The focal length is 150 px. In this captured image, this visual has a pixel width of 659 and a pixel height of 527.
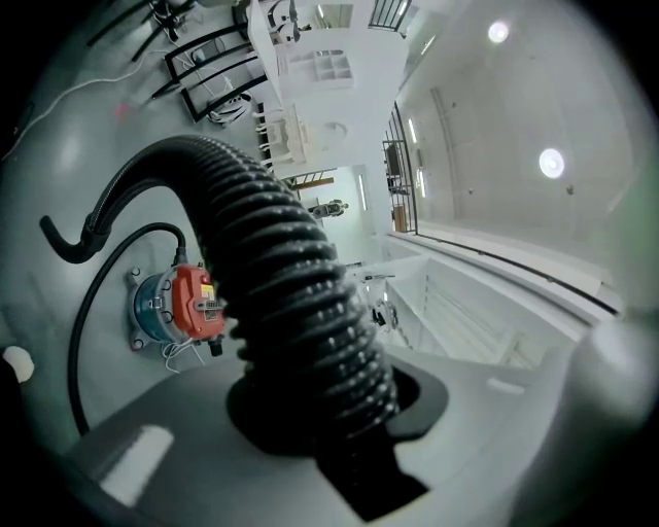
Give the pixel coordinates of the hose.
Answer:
[300, 308]

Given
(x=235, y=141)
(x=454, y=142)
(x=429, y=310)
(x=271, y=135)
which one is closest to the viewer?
(x=235, y=141)

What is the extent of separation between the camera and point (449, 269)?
1862mm

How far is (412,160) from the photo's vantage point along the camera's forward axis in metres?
6.01

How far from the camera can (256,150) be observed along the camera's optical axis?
2.04 metres

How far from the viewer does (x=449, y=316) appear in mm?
2297

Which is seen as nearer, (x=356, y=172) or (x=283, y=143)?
(x=283, y=143)

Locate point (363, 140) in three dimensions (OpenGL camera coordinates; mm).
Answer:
(580, 2415, -2531)

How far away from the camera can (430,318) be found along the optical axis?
116.06 inches

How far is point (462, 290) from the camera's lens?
177.0 cm

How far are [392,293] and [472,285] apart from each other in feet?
3.32

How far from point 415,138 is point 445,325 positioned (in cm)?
794.1

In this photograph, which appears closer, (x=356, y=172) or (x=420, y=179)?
(x=356, y=172)

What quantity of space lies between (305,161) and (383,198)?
2.82m

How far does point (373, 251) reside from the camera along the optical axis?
6.20 metres

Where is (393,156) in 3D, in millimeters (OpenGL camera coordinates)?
(1875, 3378, -4144)

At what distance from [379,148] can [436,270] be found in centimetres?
257.1

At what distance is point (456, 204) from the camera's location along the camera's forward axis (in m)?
4.88
